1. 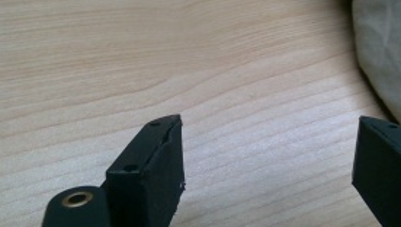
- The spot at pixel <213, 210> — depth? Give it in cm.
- Approximately 12.0 centimetres.
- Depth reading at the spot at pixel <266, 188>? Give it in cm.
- Approximately 12.4 centimetres.
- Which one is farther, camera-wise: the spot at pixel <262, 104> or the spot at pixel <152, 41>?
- The spot at pixel <152, 41>.
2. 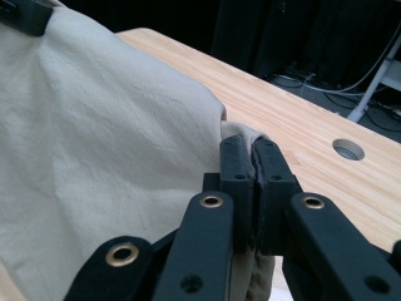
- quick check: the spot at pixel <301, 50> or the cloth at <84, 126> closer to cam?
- The cloth at <84, 126>.
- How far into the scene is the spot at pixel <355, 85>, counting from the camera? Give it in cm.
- Approximately 183.0 centimetres.
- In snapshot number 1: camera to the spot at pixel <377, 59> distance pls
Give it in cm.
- Approximately 14.0 centimetres.
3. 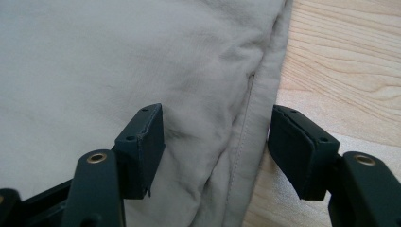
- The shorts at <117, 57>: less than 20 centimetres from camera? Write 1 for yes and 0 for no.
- 1
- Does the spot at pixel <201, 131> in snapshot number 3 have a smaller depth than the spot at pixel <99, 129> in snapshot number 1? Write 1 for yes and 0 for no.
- 1
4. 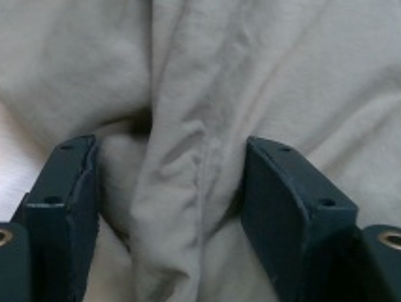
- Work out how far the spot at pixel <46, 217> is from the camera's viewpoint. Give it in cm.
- Approximately 7.1 centimetres.
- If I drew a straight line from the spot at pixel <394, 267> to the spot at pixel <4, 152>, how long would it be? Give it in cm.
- Approximately 9.8 centimetres.
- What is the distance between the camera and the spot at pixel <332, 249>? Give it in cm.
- Approximately 7.7 centimetres.
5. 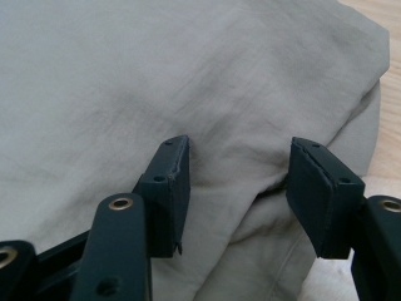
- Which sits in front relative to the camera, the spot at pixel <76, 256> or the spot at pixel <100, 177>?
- The spot at pixel <76, 256>.
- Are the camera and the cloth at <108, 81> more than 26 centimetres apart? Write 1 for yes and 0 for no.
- 0
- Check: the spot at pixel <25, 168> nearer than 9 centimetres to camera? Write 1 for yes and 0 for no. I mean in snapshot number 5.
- 0
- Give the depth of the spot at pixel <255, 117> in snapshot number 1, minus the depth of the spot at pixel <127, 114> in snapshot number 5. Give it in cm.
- 2.4 centimetres.
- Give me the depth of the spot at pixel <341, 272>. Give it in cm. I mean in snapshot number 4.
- Approximately 7.7 centimetres.
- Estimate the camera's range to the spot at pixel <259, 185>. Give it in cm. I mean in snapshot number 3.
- Approximately 9.6 centimetres.
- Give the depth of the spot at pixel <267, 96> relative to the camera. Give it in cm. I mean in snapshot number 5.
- Approximately 12.0 centimetres.
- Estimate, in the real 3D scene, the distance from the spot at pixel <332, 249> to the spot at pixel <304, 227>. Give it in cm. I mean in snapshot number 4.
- Approximately 0.7 centimetres.
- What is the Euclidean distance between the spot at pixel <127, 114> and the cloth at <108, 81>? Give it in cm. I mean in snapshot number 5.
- Approximately 2.1 centimetres.
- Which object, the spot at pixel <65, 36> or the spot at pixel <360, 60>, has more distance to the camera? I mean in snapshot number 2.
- The spot at pixel <360, 60>.
